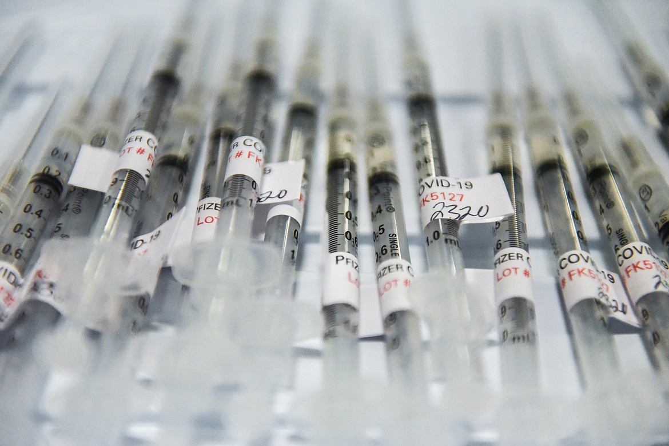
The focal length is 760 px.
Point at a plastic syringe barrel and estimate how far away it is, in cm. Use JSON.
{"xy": [566, 239], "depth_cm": 13.1}
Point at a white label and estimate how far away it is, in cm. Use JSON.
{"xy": [464, 199], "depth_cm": 13.3}
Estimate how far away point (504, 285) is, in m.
0.124
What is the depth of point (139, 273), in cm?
11.7
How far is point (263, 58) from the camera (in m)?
0.164
